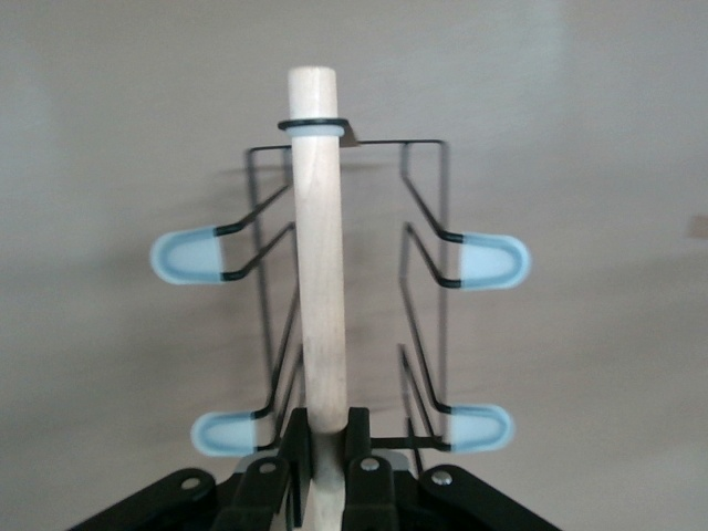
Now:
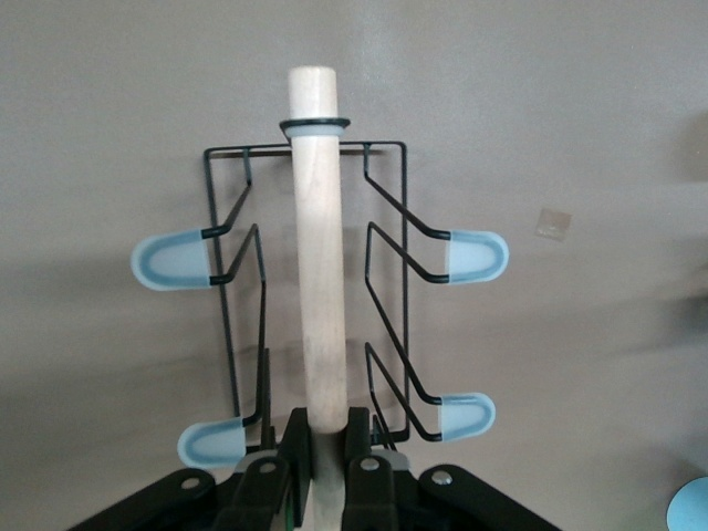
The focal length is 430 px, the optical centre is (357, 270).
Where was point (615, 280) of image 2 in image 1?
out of view
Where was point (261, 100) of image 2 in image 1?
[484, 154]
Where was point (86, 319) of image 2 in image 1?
[360, 327]
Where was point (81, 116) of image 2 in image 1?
[360, 180]
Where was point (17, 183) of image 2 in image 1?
hidden
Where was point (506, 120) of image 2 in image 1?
[665, 147]
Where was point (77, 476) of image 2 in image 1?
hidden
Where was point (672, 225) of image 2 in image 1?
out of view
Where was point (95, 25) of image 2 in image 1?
[372, 114]
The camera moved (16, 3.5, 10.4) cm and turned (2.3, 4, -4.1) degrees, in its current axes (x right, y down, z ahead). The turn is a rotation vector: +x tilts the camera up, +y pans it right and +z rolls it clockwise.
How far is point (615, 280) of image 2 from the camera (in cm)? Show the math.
Same point in image 1: out of view, so can't triangulate
Depth by eye ≈ 38.0 cm
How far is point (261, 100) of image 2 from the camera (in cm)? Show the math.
Same point in image 1: (484, 154)
Lens distortion: small
Without the rotation = (484, 154) rotated by (-2.3, -4, 4.1) degrees = (458, 182)
Parallax in x = 458 − 261 = 197 px
Pixels from centre = 458 − 357 = 101 px
Depth = (focal length × move right − pixels from centre × move ahead) ÷ parallax = (430 × 16 − 101 × 10.4) ÷ 197 = (6880 − 1050.4) ÷ 197 = 5829.6 ÷ 197 = 29.6 cm
